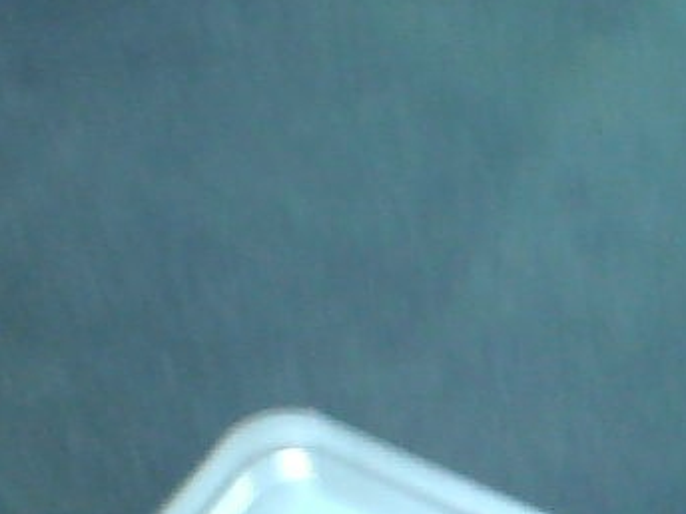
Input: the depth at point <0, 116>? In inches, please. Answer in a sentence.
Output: From the viewpoint of this photo, point <0, 116> is 14.6 inches away.
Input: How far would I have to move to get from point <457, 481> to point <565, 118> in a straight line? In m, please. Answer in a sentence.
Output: The direct distance between point <457, 481> and point <565, 118> works out to 0.166 metres.
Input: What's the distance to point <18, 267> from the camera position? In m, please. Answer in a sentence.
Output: The estimated depth of point <18, 267> from the camera is 0.305 metres.
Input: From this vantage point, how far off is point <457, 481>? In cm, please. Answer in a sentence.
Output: Measured from the camera, point <457, 481> is 22.6 centimetres away.
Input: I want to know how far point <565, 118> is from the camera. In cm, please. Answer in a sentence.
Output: The z-distance from the camera to point <565, 118> is 34.7 centimetres.
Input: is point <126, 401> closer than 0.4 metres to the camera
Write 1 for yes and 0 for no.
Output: 1
